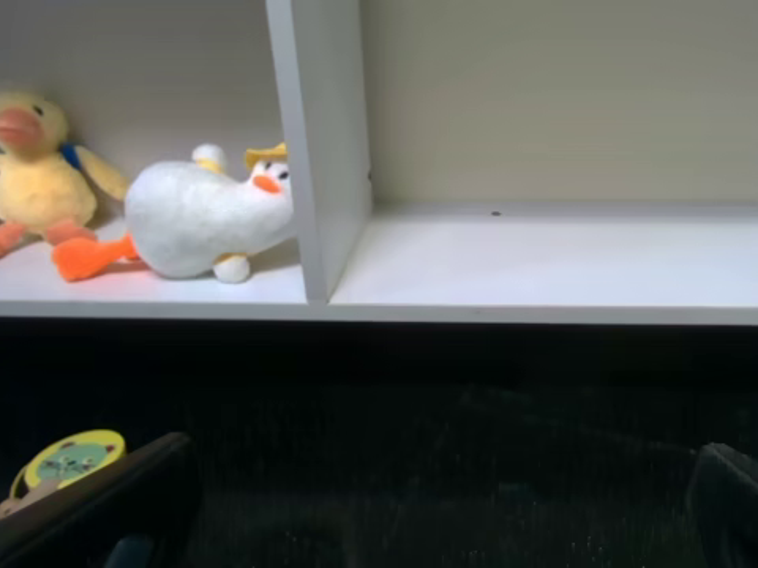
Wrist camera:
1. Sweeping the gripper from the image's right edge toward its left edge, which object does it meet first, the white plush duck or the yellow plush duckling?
the white plush duck
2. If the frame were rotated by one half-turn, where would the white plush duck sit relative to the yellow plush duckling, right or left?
left
